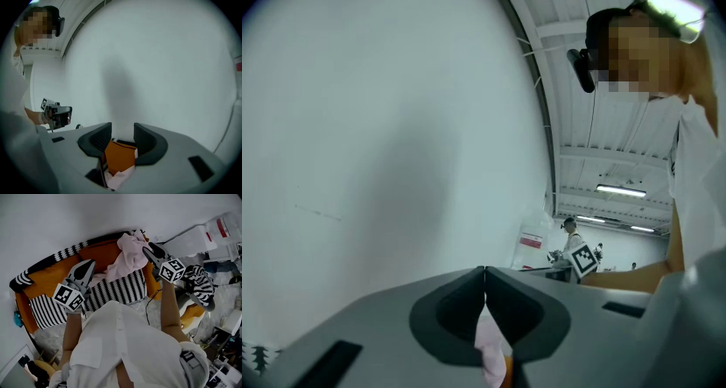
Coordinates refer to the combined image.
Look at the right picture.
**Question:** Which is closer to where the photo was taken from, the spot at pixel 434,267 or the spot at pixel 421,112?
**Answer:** The spot at pixel 421,112.

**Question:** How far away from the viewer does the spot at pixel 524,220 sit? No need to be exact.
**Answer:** 121 centimeters.

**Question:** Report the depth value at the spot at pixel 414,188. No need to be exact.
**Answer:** 32 centimeters.

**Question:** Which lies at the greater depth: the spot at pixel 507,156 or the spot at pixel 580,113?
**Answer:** The spot at pixel 580,113.

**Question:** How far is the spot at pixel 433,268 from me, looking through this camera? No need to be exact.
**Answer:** 38 centimeters.

